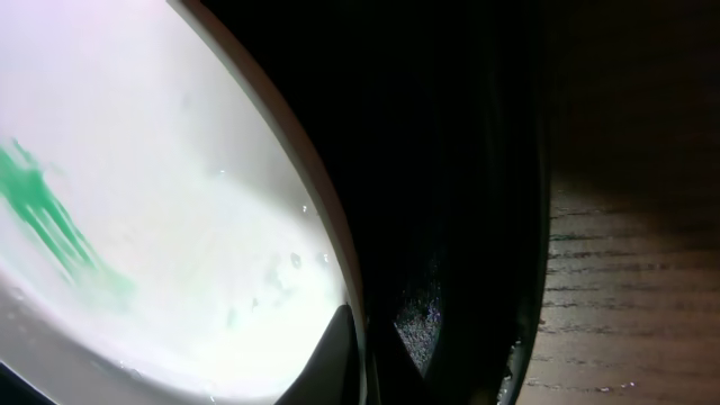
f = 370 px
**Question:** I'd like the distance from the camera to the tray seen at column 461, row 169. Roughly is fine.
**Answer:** 7 centimetres.

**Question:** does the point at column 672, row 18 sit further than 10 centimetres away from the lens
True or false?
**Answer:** False.

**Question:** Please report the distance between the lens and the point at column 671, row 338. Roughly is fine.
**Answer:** 8 centimetres.

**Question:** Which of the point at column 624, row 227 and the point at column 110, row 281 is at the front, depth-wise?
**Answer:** The point at column 624, row 227.

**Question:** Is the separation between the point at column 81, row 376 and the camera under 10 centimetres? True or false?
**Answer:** False.

